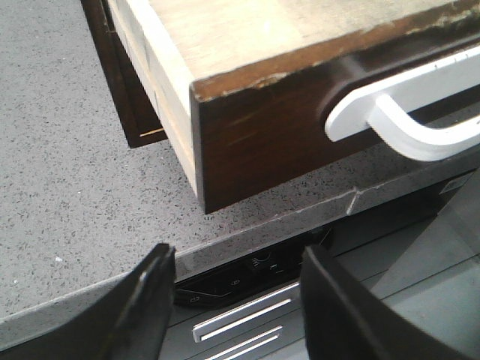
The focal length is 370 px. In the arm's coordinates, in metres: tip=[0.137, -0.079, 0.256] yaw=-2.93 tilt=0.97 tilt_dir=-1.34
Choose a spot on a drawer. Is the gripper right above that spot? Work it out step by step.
Drawer: at (244, 79)
Spot straight below the gripper: (235, 351)
Error right in the image ≈ 0.000 m
Error up in the image ≈ 0.054 m
Image right, in the arm's axes = (cos(yaw), sin(yaw)) = (cos(-2.93), sin(-2.93)) = (-0.978, -0.210)
Image up, in the arm's axes = (-sin(yaw), cos(yaw)) = (0.210, -0.978)
Move = error right × image right + error up × image up = 0.000 × (-0.978, -0.210) + 0.054 × (0.210, -0.978) = (0.011, -0.053) m
New position = tip + move = (0.137, -0.079) + (0.011, -0.053) = (0.148, -0.132) m
Distance to move = √(0.011² + (-0.053)²) = 0.054 m
Lined up (within 0.02 m)? 0.054 ≥ 0.02, so no
